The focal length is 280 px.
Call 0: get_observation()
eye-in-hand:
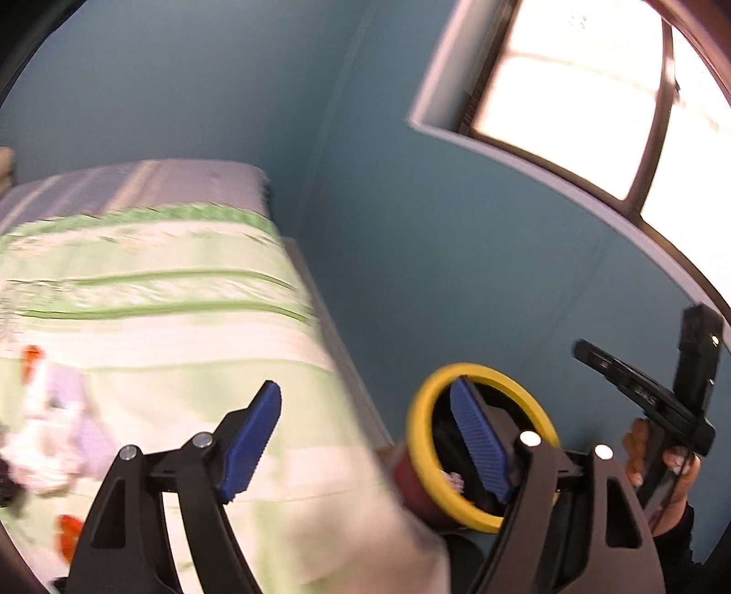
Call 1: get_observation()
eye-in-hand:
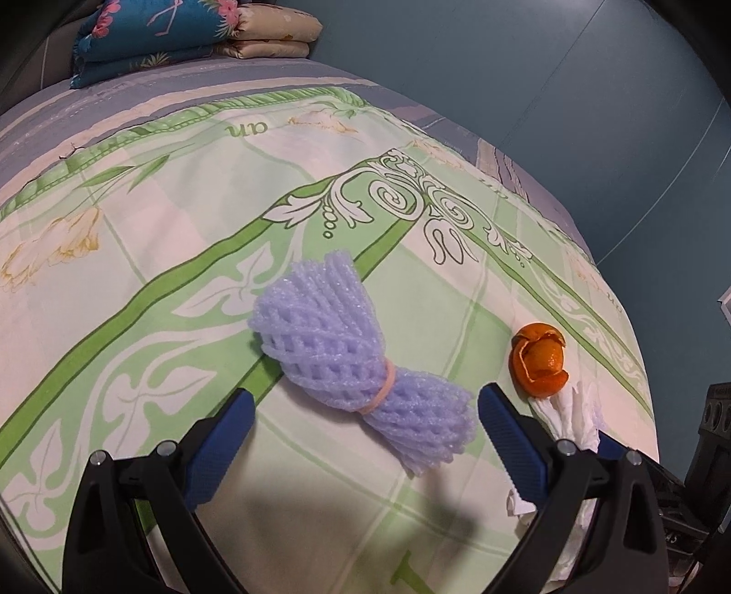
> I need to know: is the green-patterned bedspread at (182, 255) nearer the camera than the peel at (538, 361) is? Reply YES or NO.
YES
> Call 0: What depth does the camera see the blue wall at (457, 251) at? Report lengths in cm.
62.2 cm
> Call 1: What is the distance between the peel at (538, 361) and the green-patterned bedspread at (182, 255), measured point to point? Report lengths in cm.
26.7 cm
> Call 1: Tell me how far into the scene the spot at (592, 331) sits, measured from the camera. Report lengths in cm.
30.3 cm
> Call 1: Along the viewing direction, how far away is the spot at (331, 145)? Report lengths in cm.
29.8 cm
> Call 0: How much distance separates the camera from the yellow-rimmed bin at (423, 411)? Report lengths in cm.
32.6 cm
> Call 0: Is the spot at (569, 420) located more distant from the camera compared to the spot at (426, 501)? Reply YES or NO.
YES
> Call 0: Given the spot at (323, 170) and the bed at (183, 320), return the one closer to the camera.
the bed at (183, 320)
